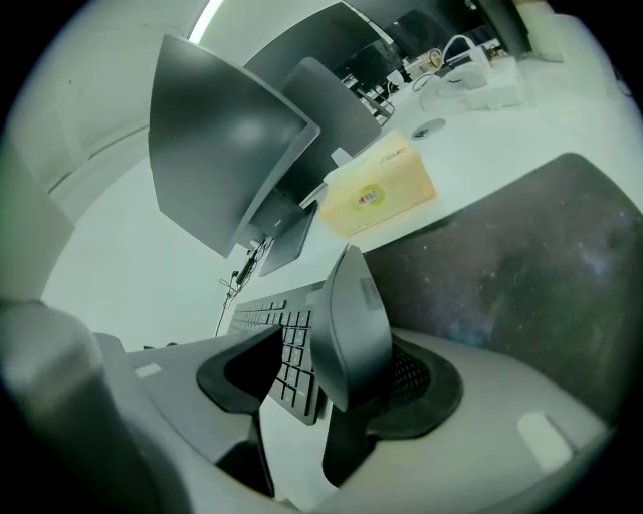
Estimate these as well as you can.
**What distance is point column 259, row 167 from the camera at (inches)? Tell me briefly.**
Relative to the camera, point column 259, row 167 sits at a depth of 8.0 inches.

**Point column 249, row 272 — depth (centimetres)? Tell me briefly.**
Seen from the camera, point column 249, row 272 lies at a depth of 60.1 centimetres.

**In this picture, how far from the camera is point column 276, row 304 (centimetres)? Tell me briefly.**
Point column 276, row 304 appears at a camera distance of 21.1 centimetres.

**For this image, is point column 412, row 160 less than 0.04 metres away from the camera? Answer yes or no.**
No.

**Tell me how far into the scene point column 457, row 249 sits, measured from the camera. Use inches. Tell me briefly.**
The range from the camera to point column 457, row 249 is 3.3 inches.

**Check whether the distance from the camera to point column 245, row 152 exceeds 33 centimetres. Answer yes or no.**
No.

